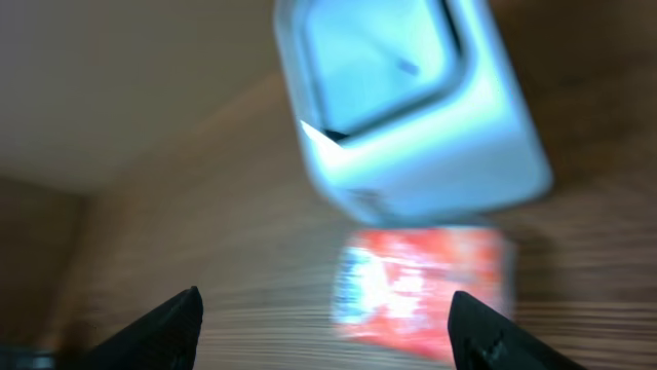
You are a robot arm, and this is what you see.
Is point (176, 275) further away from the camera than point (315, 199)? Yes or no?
Yes
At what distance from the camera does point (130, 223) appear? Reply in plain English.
Somewhere near 19.1 in.
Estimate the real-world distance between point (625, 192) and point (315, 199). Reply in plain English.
About 6.8 in.
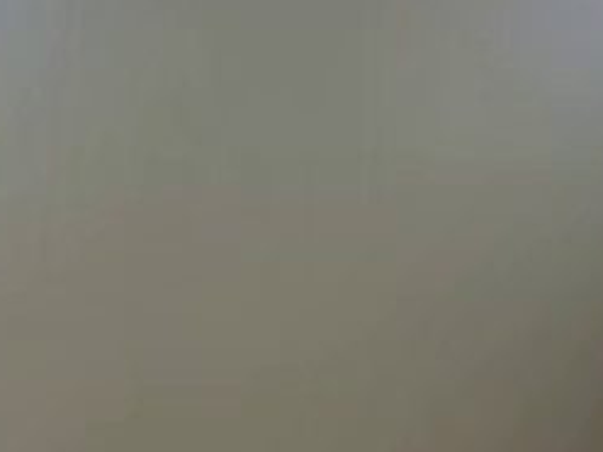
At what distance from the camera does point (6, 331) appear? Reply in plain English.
Somewhere near 24.3 in.
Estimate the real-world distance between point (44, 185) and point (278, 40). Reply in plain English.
About 8.4 in.
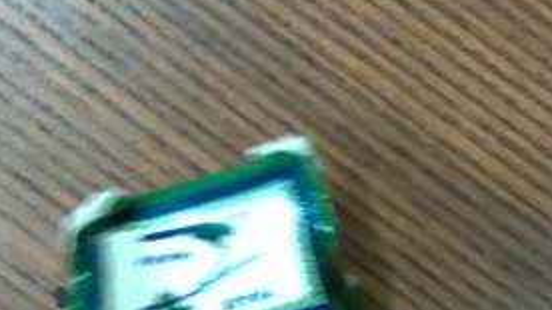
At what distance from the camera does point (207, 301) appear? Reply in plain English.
Somewhere near 2.8 in.
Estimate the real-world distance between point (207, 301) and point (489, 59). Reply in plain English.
About 2.1 in.
